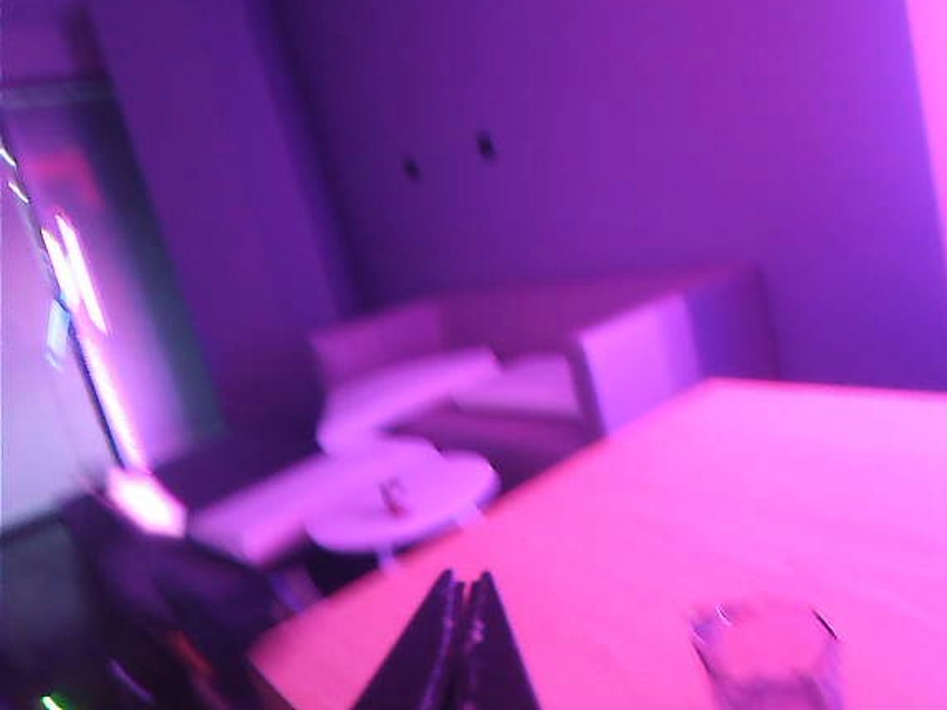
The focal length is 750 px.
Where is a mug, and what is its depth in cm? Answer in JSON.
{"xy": [767, 654], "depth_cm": 46.0}
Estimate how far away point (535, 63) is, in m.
2.53
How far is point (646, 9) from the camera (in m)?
2.17
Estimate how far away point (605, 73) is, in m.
2.34
